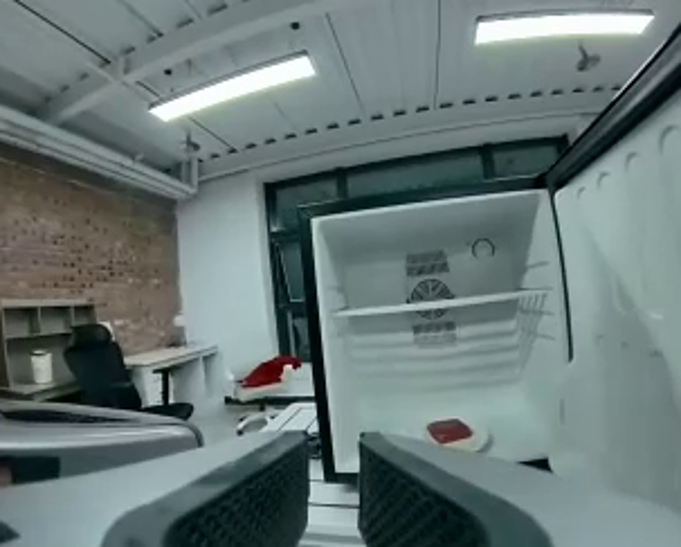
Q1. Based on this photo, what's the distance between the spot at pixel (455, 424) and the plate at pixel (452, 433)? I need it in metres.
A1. I'd say 0.03 m.

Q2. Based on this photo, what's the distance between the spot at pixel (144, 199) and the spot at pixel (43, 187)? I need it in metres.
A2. I'd say 1.25 m.

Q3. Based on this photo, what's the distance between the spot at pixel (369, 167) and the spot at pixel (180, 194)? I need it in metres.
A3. I'd say 2.21 m.

